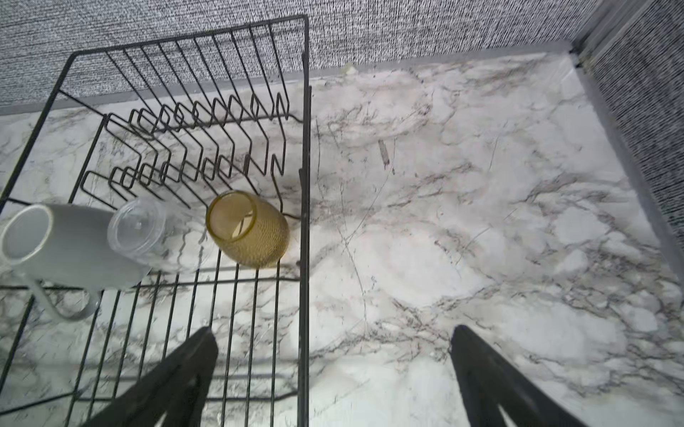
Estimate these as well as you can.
If this image were split down the middle into two tiles, which tile would hold the grey mug, left or right?
left
In image pixels, stepping by dx = x of the amber tumbler minus x of the grey mug moves you which way, left or right?
right
